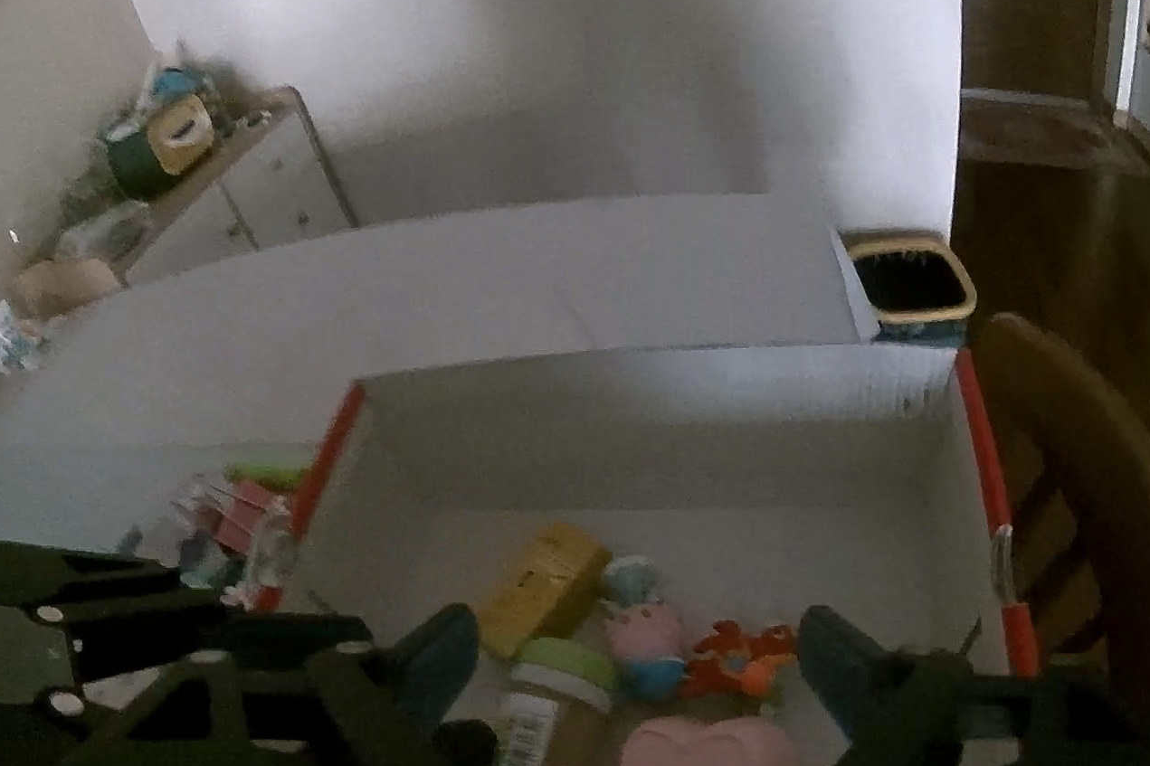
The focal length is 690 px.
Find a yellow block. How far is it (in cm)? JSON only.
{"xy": [546, 588], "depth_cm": 29.7}
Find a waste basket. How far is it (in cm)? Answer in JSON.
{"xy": [912, 286], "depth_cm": 109.6}
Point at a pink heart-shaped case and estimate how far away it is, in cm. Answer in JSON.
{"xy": [708, 755], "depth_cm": 23.0}
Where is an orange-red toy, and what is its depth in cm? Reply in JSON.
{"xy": [736, 657], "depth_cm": 26.4}
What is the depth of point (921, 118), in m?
0.976
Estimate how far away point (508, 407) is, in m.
0.310
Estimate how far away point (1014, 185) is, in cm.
159.4
